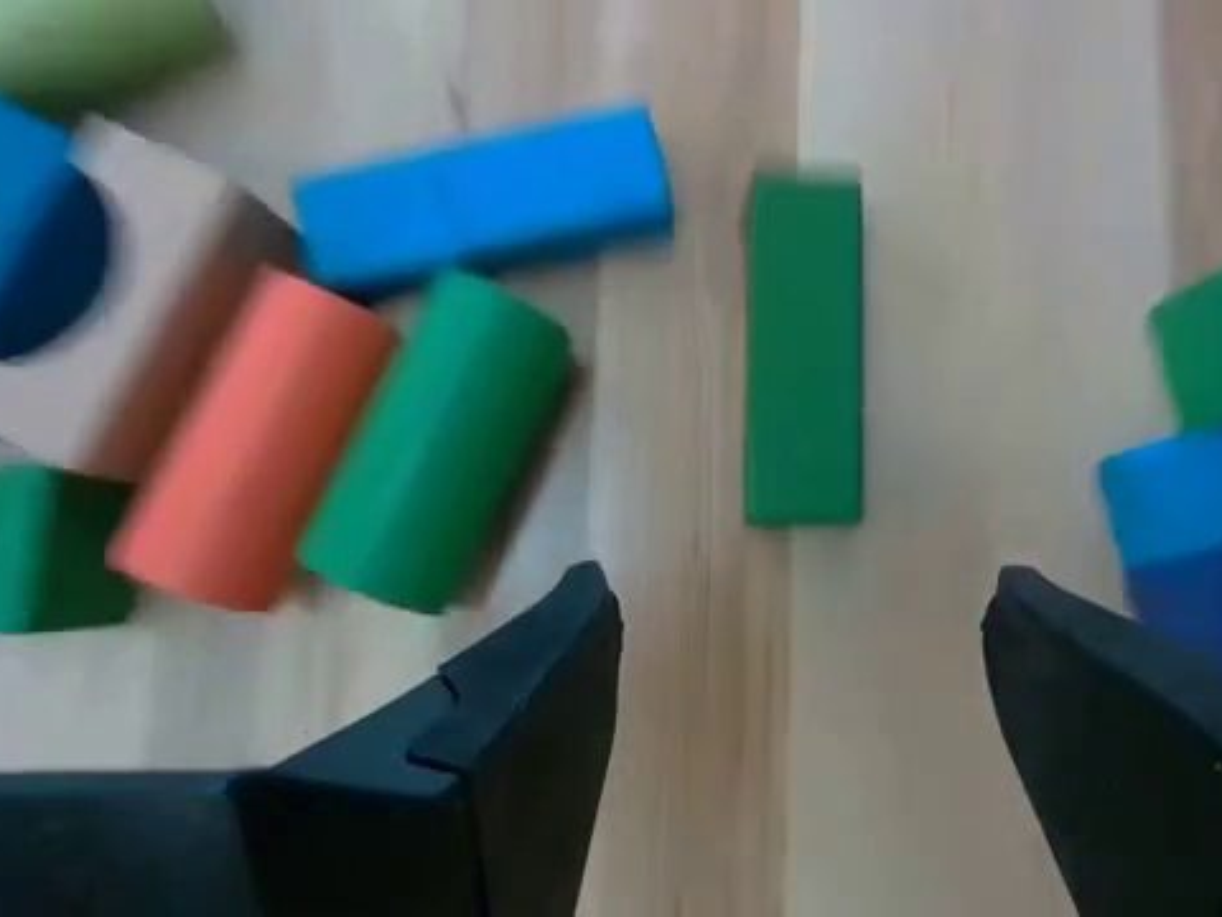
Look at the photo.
1. Edge to edge, how wide is the green bar at column 803, row 447 in m?
0.024
2. length the green bar at column 803, row 447 please
I need it in m.
0.075
3. depth of the green bar at column 803, row 447
I need it in m.
0.168
4. Camera-to-long green block at column 464, row 408 range in m?
0.152
